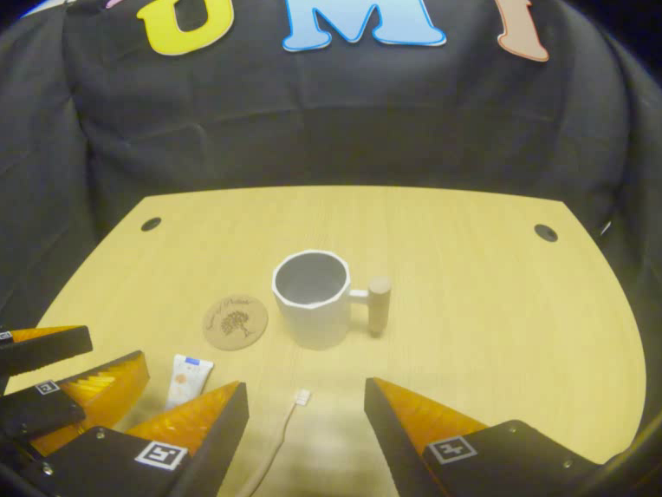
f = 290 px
If I'm looking through this camera, how far away is the toothpaste tube located at (188, 379)? No need to be exact.

I'd estimate 24 centimeters.

Compare the depth of the desktop located at (486, 307) and the pale toothbrush located at (274, 444). Which is farther?

Looks like the desktop.

Compute the depth of the coaster located at (236, 322) in camera coordinates. No need to be exact.

Depth: 30 centimeters.

depth of the spot at (368, 89)
No need to be exact.

It's 57 centimeters away.

Report the depth value at the spot at (338, 317). No need to be exact.

Close to 24 centimeters.

Would you say the spot at (250, 315) lies more than 16 centimeters from where the camera is? True or false?

true

Where along the depth axis is the spot at (120, 302), counting from the camera? No need to be exact.

It's 33 centimeters away.

In the actual world, the pale toothbrush located at (274, 444) is how far from the spot at (410, 362)? No need to be exact.

About 16 centimeters.

